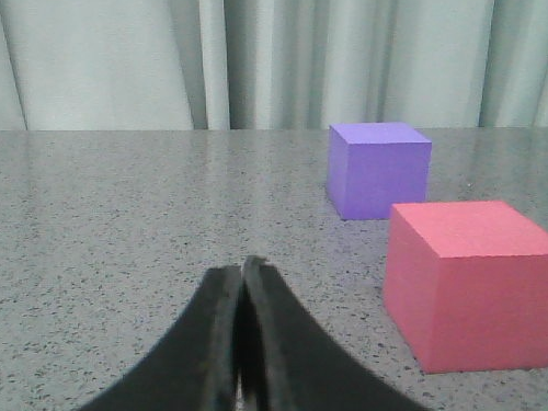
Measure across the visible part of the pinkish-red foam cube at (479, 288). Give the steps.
Real size ≈ 8.2 cm
Edge pixels: (479, 202), (479, 369)
Size in pixels = 369 - 202 = 167 px
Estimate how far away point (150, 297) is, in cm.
30.2
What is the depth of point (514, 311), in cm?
23.6
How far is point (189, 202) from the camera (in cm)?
43.8
